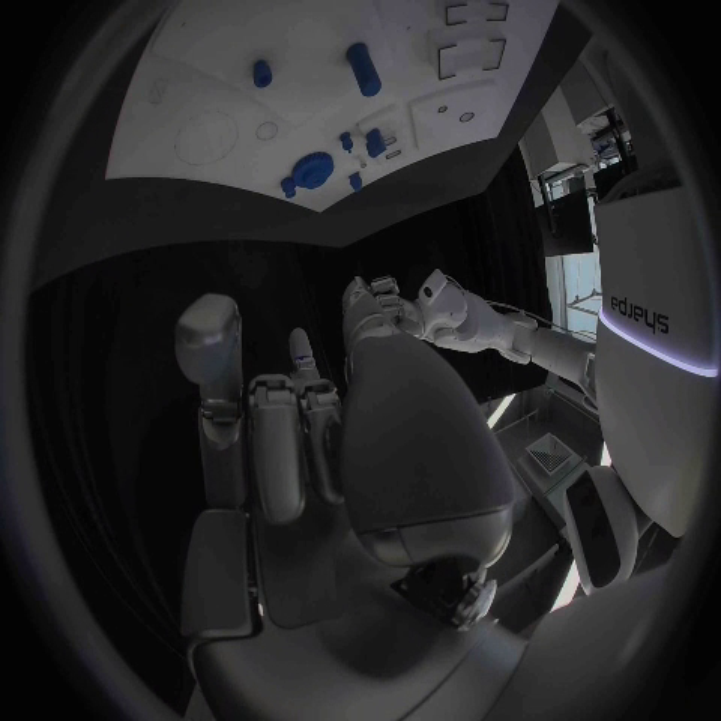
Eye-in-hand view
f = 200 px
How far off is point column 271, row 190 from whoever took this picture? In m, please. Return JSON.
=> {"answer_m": 0.247}
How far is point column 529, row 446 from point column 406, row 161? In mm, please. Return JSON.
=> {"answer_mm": 2910}
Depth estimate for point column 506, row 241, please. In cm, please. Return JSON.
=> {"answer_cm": 113.4}
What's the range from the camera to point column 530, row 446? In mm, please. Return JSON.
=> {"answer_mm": 1904}
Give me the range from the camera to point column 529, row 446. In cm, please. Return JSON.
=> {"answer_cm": 190.6}
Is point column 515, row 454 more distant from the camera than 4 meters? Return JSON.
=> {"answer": false}
